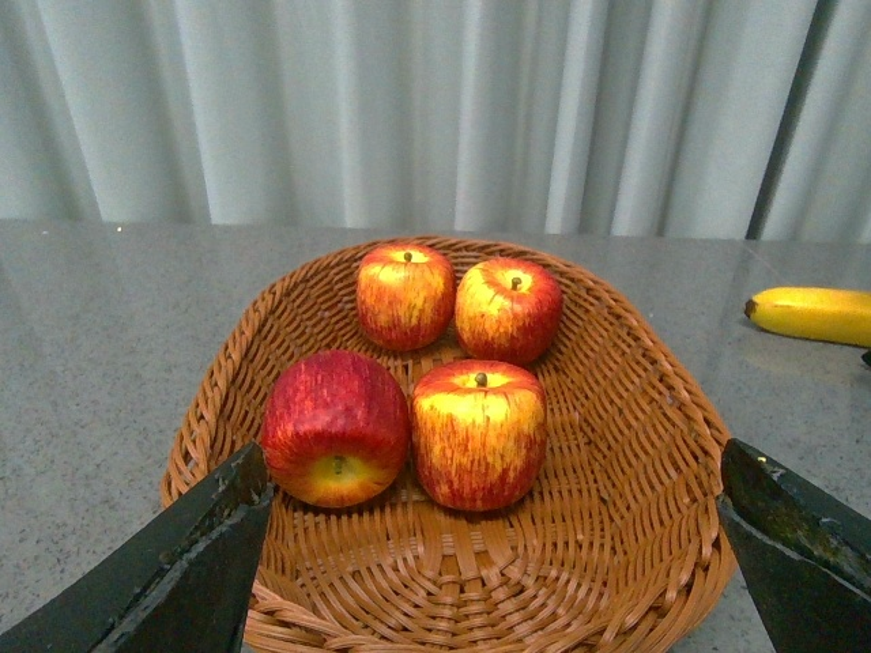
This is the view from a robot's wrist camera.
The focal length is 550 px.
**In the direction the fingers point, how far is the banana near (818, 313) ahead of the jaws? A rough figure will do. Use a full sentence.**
Projected onto the approach axis, the distance from the fingertips to the banana near (818, 313) comes to 301 mm.

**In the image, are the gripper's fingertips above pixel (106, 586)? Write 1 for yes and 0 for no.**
1.

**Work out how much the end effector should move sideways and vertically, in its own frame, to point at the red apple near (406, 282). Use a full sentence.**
The in-plane displacement from the gripper axis to the red apple near (406, 282) amounts to 27 mm to the left and 79 mm down.

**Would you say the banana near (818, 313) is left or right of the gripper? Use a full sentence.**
To bring the tool in line with the banana near (818, 313), nudge it right.

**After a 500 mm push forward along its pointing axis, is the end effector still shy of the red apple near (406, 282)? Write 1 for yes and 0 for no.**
0

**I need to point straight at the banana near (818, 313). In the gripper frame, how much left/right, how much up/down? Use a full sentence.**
The alignment correction needed for the banana near (818, 313) in the gripper's own frame is 297 mm to the right and 130 mm down.

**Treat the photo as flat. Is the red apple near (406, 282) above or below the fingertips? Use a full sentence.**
In the photo, the red apple near (406, 282) is above the fingertips.

